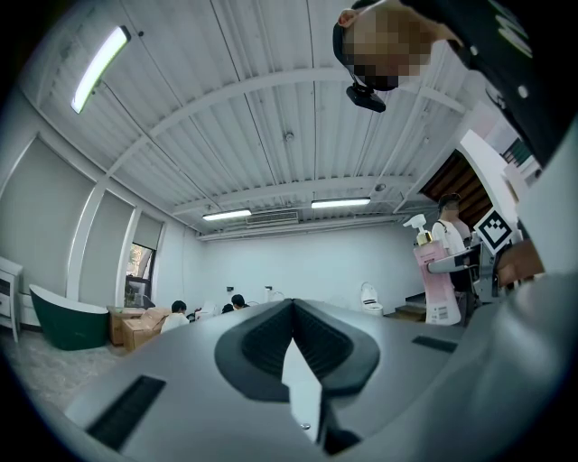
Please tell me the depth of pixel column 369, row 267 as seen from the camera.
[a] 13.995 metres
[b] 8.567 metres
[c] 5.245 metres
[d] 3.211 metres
d
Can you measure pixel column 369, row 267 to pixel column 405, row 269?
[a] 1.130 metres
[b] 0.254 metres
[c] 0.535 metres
a
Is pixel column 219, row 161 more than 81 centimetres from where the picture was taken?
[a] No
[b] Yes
b
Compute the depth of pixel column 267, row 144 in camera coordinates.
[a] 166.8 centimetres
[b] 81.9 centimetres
a
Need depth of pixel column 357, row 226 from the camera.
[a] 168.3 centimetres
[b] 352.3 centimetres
b
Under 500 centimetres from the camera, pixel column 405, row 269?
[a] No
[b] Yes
b
